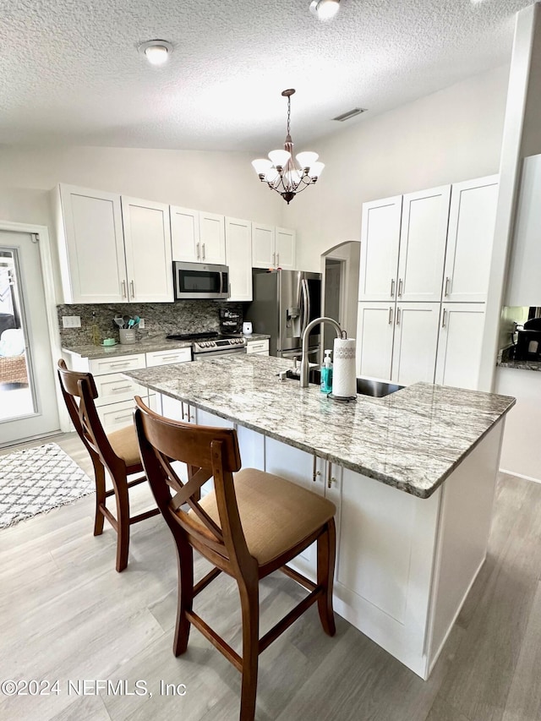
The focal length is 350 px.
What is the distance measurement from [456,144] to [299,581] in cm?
400

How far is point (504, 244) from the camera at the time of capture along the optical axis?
101 inches

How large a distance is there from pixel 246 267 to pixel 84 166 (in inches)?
78.0

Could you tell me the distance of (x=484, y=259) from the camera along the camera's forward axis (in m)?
2.90

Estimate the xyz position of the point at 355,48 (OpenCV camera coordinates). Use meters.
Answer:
(0.60, -2.21, 2.49)

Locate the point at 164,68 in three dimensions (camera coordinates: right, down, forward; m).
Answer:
(-0.68, -1.88, 2.26)

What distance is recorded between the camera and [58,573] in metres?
1.82

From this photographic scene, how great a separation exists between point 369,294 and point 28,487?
135 inches

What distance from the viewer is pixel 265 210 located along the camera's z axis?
16.6ft

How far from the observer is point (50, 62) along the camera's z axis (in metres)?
2.01

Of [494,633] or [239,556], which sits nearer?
[239,556]

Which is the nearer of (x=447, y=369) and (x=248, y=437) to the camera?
(x=248, y=437)

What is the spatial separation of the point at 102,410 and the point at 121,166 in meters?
2.51

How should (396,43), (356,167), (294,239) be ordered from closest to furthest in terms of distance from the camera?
(396,43)
(356,167)
(294,239)

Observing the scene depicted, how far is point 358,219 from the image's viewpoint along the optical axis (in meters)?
4.33

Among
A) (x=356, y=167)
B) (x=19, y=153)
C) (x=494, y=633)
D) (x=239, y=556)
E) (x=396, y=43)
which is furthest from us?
(x=356, y=167)

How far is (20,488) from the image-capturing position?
2580mm

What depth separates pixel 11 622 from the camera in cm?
156

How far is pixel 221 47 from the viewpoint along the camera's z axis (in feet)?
7.10

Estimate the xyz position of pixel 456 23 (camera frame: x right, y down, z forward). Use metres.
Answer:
(1.24, -2.26, 2.36)

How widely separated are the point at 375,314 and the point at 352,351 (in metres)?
2.27

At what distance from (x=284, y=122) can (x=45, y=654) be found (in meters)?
4.41

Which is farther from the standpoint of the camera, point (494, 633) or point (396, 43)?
point (396, 43)
